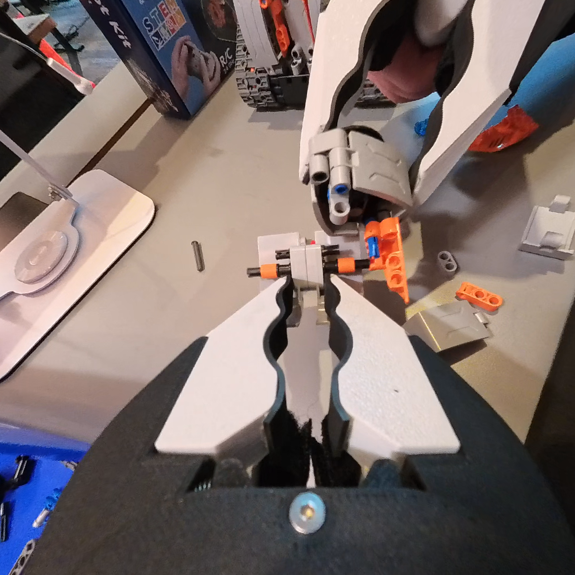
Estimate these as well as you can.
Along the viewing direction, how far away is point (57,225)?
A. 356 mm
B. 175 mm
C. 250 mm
A
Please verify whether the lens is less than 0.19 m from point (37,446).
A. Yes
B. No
A
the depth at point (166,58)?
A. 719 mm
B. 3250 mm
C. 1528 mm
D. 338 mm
D
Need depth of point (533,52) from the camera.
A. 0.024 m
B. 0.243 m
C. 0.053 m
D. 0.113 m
D
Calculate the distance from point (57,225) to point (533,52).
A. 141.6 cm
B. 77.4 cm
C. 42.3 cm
C
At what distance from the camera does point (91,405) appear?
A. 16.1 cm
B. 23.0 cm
B
